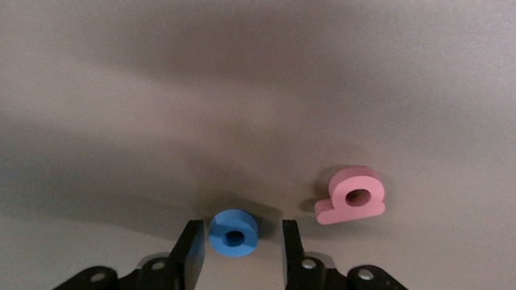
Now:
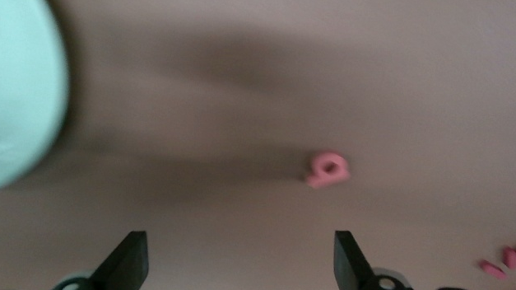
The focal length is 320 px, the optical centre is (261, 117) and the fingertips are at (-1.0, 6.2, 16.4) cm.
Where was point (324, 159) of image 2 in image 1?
[352, 181]
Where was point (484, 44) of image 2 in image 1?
out of view
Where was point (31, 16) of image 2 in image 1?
out of view
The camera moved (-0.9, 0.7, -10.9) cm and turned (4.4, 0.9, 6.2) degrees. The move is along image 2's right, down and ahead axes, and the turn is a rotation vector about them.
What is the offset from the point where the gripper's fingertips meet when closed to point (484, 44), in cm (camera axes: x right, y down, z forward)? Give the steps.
Match in image 1: out of view, so can't triangulate
Depth ≈ 23.5 cm
Right of the camera = (x − centre x) × depth ÷ focal length = (484 − 261) × 23.5 ÷ 320 = 16.4 cm
Down from the camera = (y − centre y) × depth ÷ focal length = (44 − 117) × 23.5 ÷ 320 = -5.4 cm
From the fingertips = (right, down, depth) − fingertips = (16.4, -5.4, 23.5) − (-1.0, 6.2, 16.4) = (17.4, -11.6, 7.1) cm
Between the fingers? no
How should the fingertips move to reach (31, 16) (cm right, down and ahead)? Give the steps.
Match in image 1: out of view, so can't triangulate
Depth ≈ 18.7 cm
Right of the camera ≈ -13.6 cm
Down from the camera ≈ -6.0 cm
From the fingertips = (right, down, depth) − fingertips = (-13.6, -6.0, 18.7) − (-1.0, 6.2, 16.4) = (-12.6, -12.2, 2.3) cm
Between the fingers? no
